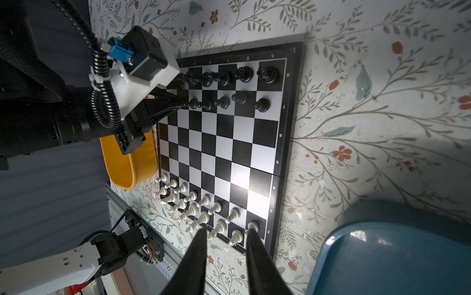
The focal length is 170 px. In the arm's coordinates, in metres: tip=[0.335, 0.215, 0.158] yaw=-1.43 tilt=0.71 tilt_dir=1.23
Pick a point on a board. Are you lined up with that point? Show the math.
Board: at (223, 150)
Going straight down, the gripper lands at: (294, 170)
Offset right in the picture ≈ -0.103 m
Offset up in the picture ≈ 0.016 m
Picture right, in the arm's axes = (cos(yaw), sin(yaw)) = (cos(-1.43), sin(-1.43)) = (0.140, -0.990)
Picture up, in the arm's axes = (-sin(yaw), cos(yaw)) = (0.990, 0.140)
Move = offset right × picture right + offset up × picture up = -0.103 × (0.140, -0.990) + 0.016 × (0.990, 0.140) = (0.001, 0.104) m
Goal = tip + move = (0.335, 0.215) + (0.001, 0.104) = (0.336, 0.319) m
Length of the move = √(0.001² + 0.104²) = 0.104 m
Lined up (within 0.02 m)? 0.104 ≥ 0.02, so no
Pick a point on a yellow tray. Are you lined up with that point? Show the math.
Yellow tray: at (141, 164)
Going straight down, the gripper lands at: (294, 170)
Offset right in the picture ≈ -0.316 m
Offset up in the picture ≈ -0.036 m, ignoring height (the point only appears above the landing spot because of the viewpoint)
Picture right, in the arm's axes = (cos(yaw), sin(yaw)) = (cos(-1.43), sin(-1.43)) = (0.140, -0.990)
Picture up, in the arm's axes = (-sin(yaw), cos(yaw)) = (0.990, 0.140)
Move = offset right × picture right + offset up × picture up = -0.316 × (0.140, -0.990) + (-0.036) × (0.990, 0.140) = (-0.080, 0.308) m
Goal = tip + move = (0.335, 0.215) + (-0.080, 0.308) = (0.255, 0.523) m
Length of the move = √((-0.080)² + 0.308²) = 0.318 m
Lined up (within 0.02 m)? 0.318 ≥ 0.02, so no
